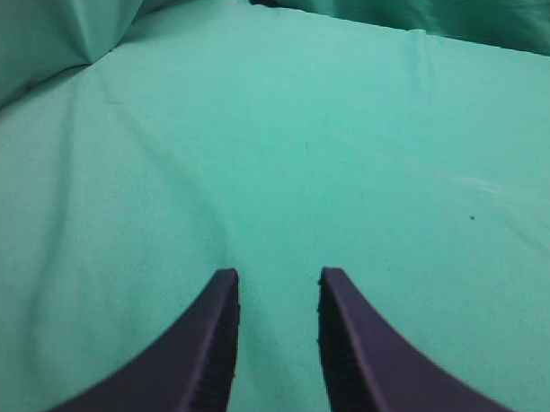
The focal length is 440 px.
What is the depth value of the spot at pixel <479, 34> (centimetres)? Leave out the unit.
62.5

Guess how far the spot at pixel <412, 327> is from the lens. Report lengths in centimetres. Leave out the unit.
26.6

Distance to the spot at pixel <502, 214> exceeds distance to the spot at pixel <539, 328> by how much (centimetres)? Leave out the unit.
7.4

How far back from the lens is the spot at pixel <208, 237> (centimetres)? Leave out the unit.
30.7

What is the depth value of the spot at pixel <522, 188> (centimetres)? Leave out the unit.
37.5

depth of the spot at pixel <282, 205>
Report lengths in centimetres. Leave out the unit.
33.8

